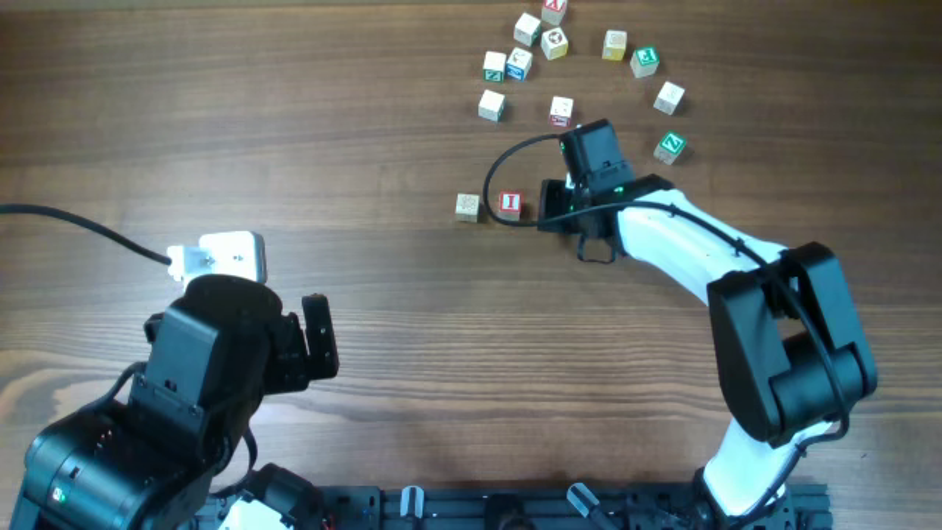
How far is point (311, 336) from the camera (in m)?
0.54
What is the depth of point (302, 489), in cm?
70.3
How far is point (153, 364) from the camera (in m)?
0.39
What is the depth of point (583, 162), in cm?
73.6
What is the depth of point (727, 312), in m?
0.47
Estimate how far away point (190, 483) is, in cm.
37.3
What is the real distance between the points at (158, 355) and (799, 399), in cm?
42.0
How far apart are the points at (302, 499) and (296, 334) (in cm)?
26.2
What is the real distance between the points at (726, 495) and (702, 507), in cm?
5.2
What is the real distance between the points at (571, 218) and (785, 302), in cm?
34.0
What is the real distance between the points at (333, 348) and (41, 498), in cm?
22.8
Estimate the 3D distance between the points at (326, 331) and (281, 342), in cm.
3.6
